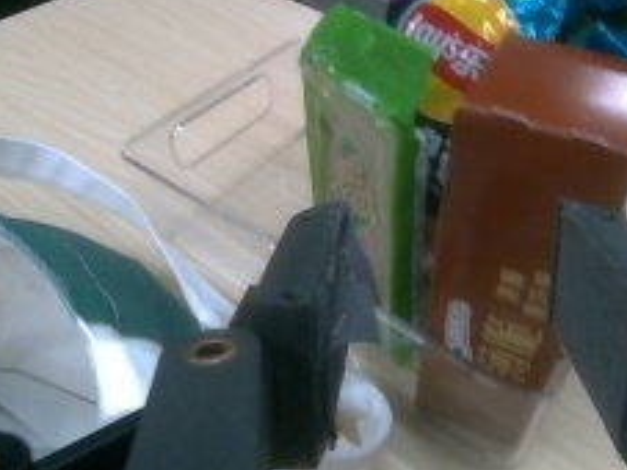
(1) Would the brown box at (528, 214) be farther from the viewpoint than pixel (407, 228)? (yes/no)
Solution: no
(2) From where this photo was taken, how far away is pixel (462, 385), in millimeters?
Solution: 256
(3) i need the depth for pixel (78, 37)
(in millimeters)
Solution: 571
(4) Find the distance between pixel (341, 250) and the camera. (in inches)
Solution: 3.7
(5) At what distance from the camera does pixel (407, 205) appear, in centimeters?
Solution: 25.1
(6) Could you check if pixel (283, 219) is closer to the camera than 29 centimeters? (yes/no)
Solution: no
